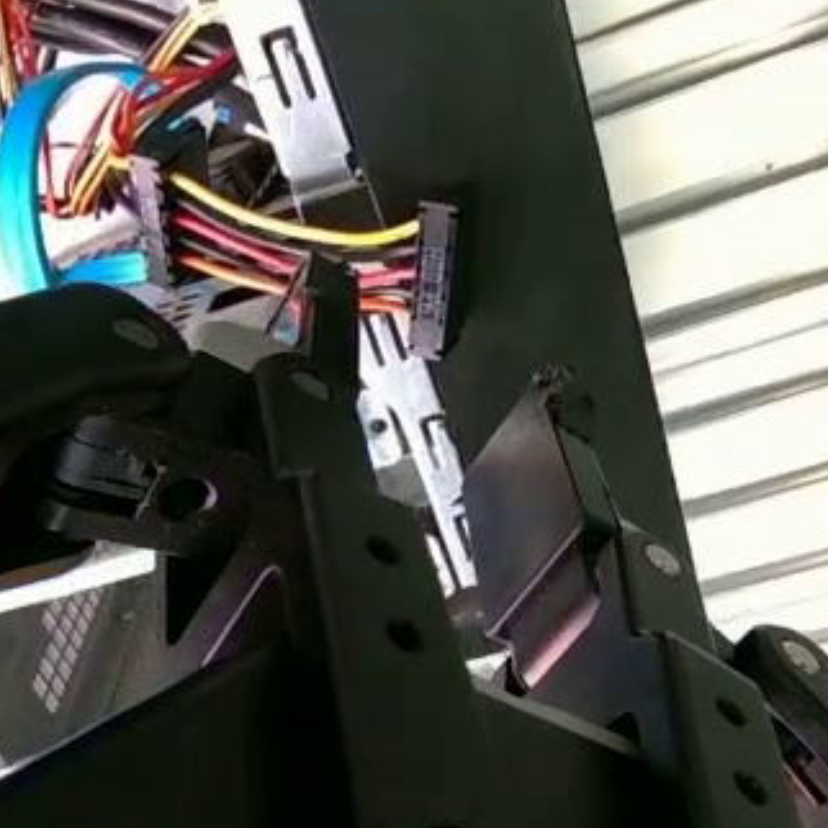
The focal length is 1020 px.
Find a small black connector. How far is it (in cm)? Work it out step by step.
Position in the image: (441, 219)
Endpoints: (431, 358), (436, 202)
Size in pixels = √((436 − 431)² + (358 − 202)²) = 156 px
True size ≈ 2.4 cm
Depth = focal length × true size / size in pixels = 1020 × 2.4 / 156 = 15.7 cm
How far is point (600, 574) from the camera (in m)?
0.12
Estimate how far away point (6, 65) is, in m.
0.25
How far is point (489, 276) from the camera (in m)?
0.17
